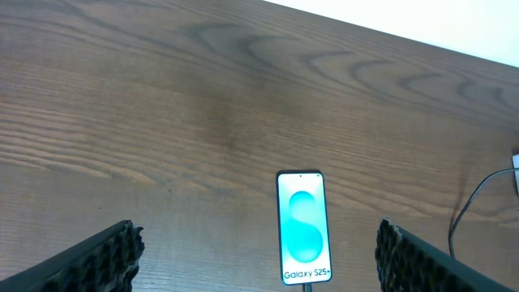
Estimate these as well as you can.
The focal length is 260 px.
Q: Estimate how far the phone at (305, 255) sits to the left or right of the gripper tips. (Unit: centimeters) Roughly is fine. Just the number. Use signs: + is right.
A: 6
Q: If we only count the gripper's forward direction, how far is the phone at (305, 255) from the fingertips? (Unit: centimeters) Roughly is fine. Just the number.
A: 20
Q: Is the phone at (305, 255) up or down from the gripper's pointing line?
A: down
